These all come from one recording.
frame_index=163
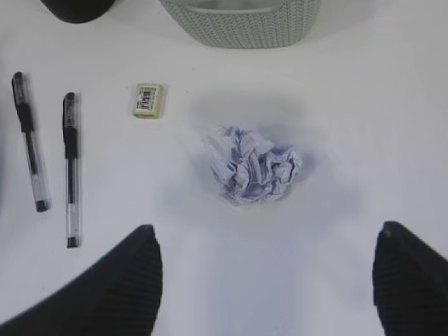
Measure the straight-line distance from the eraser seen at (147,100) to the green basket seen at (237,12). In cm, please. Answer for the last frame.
~12.4 centimeters
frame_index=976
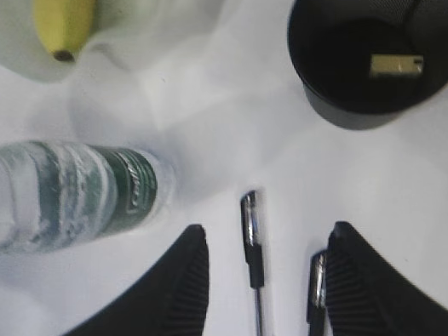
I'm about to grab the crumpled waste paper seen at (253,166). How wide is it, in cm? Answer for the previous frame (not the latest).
~7.5 centimeters
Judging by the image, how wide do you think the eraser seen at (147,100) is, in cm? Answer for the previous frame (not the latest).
~2.5 centimeters
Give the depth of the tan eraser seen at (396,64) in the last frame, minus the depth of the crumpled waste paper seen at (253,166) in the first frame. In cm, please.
-6.2 centimeters
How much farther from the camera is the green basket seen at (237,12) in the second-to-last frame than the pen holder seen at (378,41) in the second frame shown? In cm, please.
5.0 centimeters
